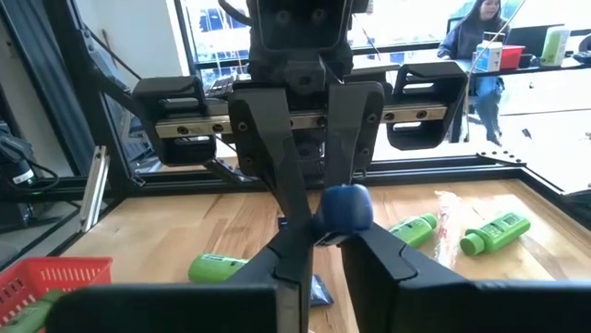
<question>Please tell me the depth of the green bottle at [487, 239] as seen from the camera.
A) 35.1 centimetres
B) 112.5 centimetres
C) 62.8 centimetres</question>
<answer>A)</answer>
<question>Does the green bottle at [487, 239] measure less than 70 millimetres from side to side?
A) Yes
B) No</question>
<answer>A)</answer>
